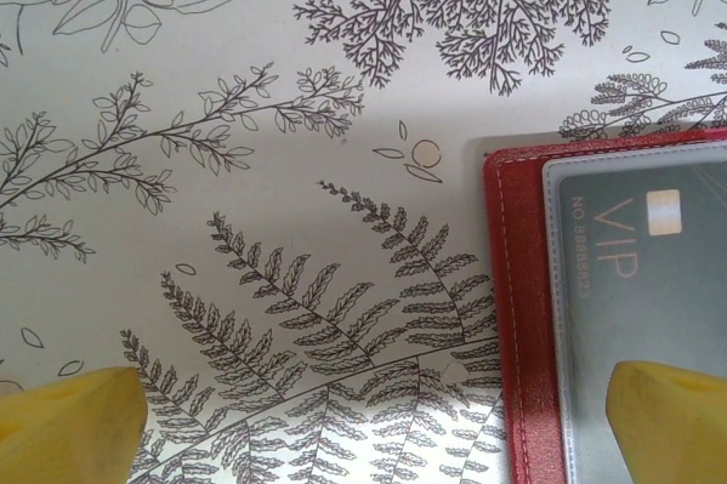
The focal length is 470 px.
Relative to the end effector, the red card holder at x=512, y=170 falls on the right.
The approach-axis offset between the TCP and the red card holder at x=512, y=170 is 40 mm.
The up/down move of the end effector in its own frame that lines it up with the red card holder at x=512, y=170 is 31 mm up.
